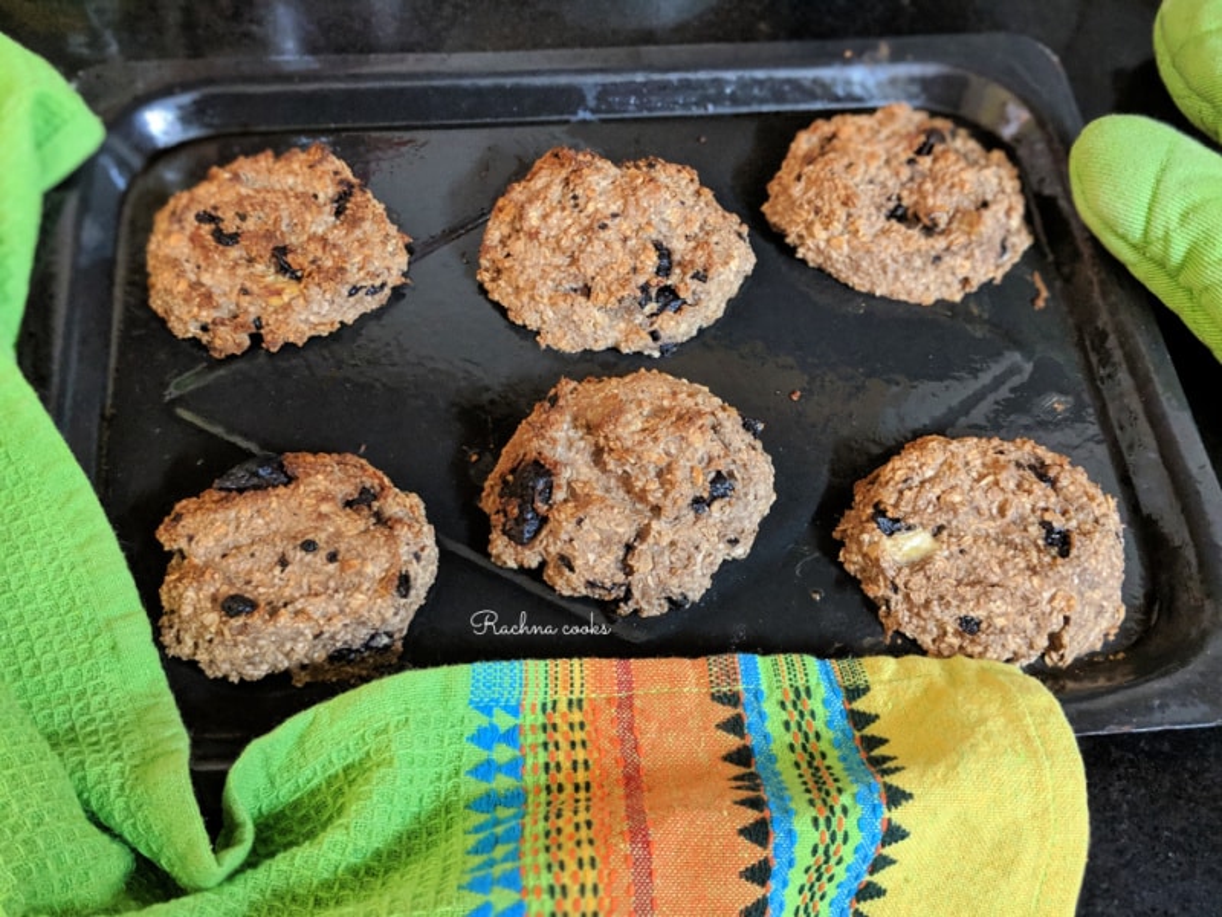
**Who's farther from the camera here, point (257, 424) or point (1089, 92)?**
point (1089, 92)

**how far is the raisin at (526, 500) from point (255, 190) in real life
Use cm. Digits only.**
11.4

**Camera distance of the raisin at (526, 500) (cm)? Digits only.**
36.7

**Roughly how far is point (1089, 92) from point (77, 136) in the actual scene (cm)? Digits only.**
29.1

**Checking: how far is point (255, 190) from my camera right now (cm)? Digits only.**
39.7

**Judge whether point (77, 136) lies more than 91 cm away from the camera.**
No

